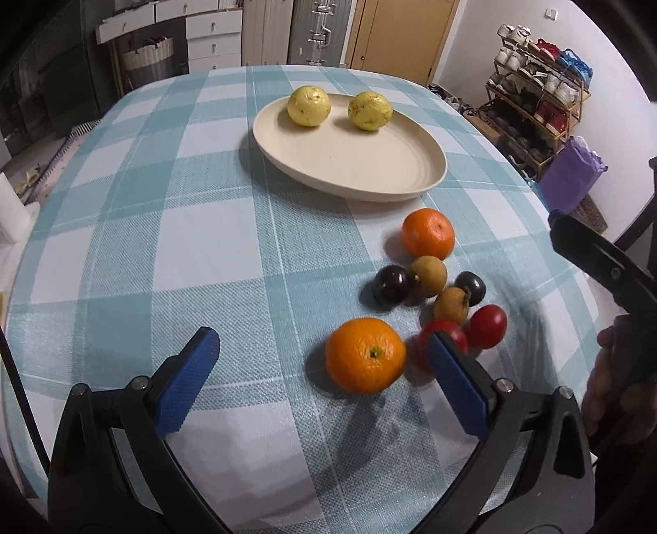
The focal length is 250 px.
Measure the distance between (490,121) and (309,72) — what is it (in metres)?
1.540

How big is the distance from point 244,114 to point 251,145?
0.080 meters

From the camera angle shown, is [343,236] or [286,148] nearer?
[343,236]

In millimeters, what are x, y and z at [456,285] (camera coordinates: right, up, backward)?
(93, -20, -158)

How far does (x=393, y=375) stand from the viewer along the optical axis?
0.108 m

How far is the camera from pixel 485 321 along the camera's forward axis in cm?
13.3

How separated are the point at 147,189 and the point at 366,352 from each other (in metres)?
0.219

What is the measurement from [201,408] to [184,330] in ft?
0.154

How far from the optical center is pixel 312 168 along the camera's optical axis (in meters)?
0.215

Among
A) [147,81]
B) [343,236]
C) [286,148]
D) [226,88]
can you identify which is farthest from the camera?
[147,81]

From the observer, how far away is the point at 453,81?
1731 mm

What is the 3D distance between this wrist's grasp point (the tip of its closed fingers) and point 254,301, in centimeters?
4.4

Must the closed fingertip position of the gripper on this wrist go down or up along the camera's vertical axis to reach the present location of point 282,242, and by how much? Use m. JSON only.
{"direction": "up", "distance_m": 0.045}

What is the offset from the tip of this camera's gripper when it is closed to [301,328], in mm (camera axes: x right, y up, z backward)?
(-12, -6, -11)

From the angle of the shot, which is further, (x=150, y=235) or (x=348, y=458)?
(x=150, y=235)

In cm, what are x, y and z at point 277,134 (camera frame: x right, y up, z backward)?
(-4.6, 12.5, -23.6)

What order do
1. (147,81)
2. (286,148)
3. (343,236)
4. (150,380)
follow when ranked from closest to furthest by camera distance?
(150,380) < (343,236) < (286,148) < (147,81)

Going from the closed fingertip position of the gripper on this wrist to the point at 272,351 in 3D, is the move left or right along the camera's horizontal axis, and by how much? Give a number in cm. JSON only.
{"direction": "left", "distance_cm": 2.7}

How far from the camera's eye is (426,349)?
0.351 ft

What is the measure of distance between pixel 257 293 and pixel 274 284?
12 millimetres

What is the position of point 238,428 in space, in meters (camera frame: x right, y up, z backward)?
(-0.044, -0.089, -0.104)

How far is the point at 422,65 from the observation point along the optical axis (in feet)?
5.835

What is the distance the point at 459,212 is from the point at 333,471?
9.37 inches

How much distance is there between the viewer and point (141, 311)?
0.128 metres

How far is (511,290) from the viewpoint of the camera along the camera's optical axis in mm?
180

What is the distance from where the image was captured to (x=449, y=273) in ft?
0.586

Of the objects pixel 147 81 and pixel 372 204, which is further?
pixel 147 81
